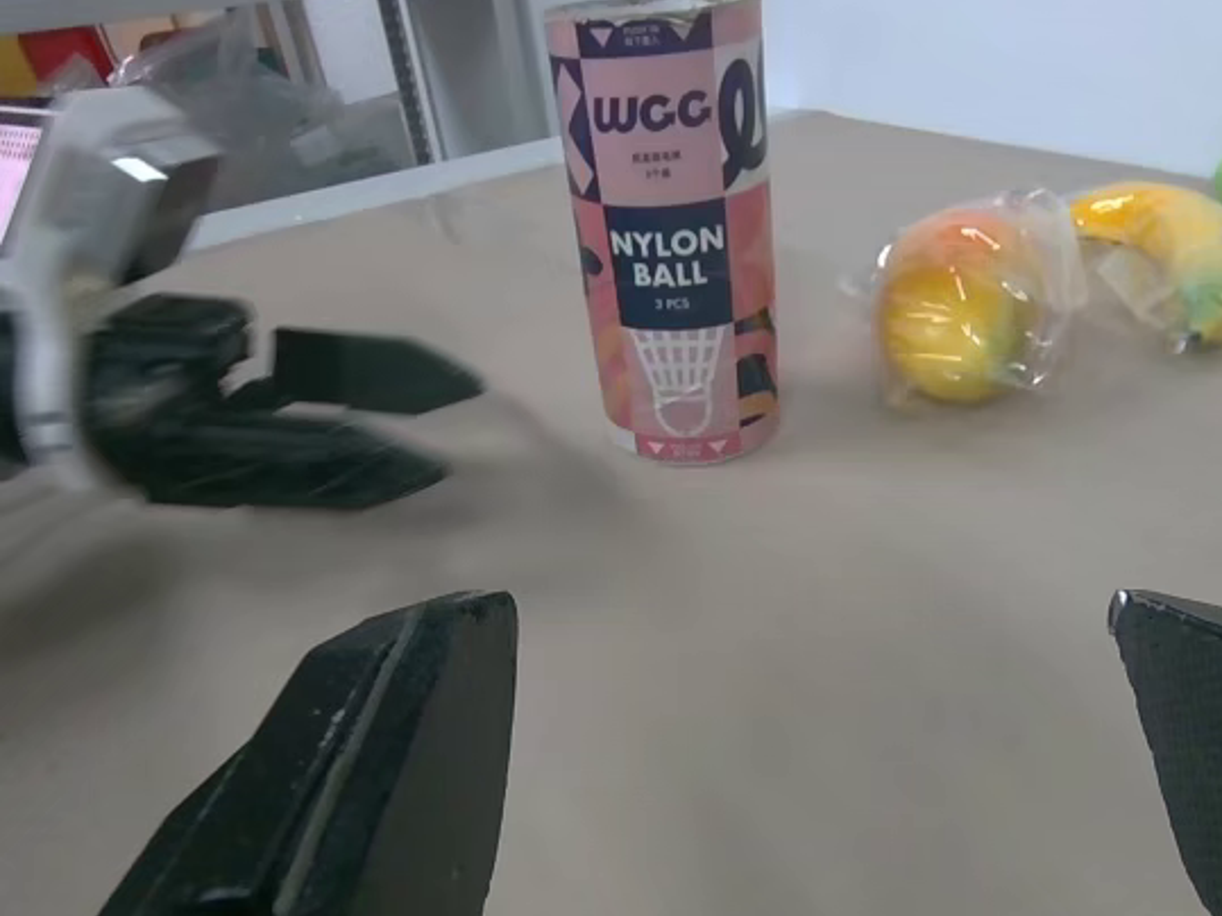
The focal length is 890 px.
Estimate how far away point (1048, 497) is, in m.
0.29
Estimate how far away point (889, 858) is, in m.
0.18
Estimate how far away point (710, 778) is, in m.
0.20
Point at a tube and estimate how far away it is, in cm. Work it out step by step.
Pixel: (679, 223)
Endpoints: (576, 233), (771, 222)
Span in the image = √((771 − 576)² + (233 − 222)²) = 195 px
True span ≈ 6.5 cm
Distance = focal length × true span ÷ span in the image = 890 × 6.5 ÷ 195 = 29.7 cm
